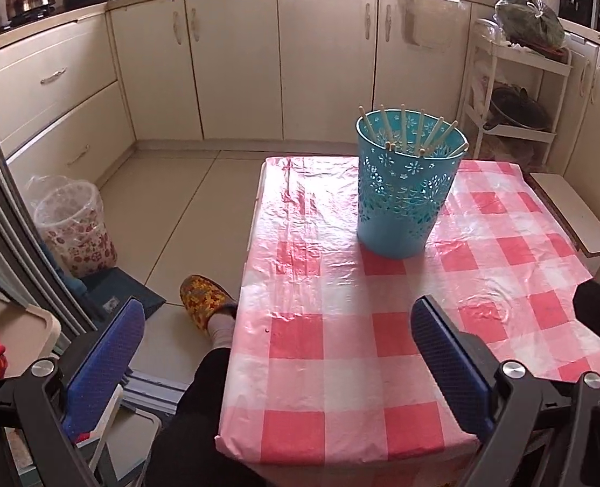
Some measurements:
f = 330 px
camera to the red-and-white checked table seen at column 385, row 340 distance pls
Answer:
Estimated at 344mm.
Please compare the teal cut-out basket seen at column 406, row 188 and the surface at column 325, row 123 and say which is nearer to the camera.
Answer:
Closer: the teal cut-out basket seen at column 406, row 188
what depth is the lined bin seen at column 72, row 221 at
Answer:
Estimated at 752mm.
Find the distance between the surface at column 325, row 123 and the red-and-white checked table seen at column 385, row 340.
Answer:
I'd say 1168mm.
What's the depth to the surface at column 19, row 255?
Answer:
Estimated at 368mm.
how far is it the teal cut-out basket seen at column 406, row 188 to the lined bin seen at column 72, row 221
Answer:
Somewhere around 837mm.
